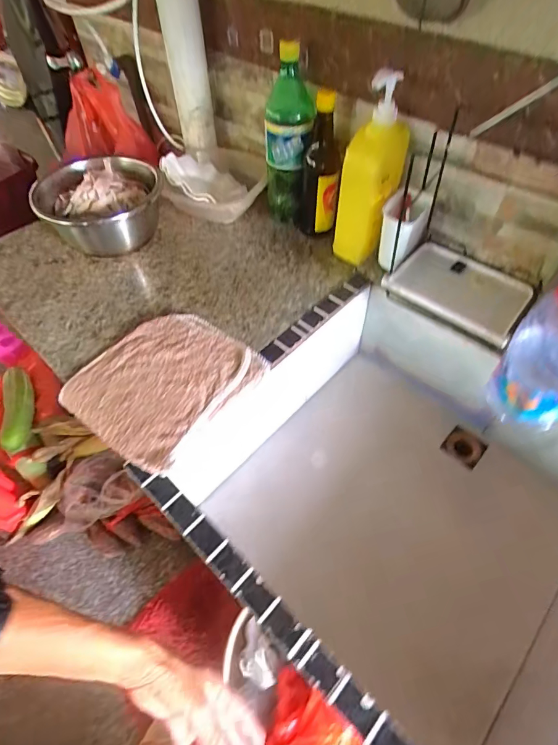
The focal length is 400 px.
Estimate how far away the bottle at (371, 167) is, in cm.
66.2
